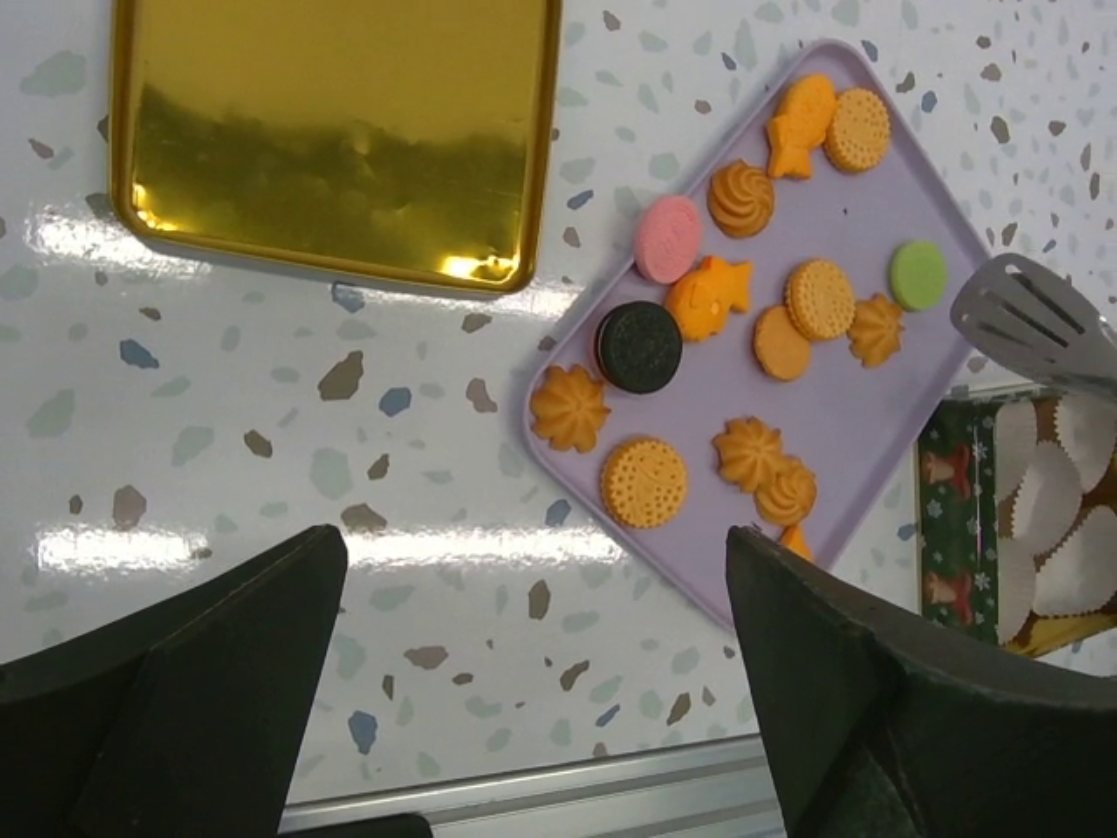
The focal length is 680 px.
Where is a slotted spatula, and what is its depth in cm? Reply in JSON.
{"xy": [1018, 313], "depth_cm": 33.2}
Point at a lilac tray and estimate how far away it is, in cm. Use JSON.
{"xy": [847, 418], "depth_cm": 41.9}
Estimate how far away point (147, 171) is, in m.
0.266
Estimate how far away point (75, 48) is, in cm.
25.6
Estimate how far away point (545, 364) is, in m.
0.327
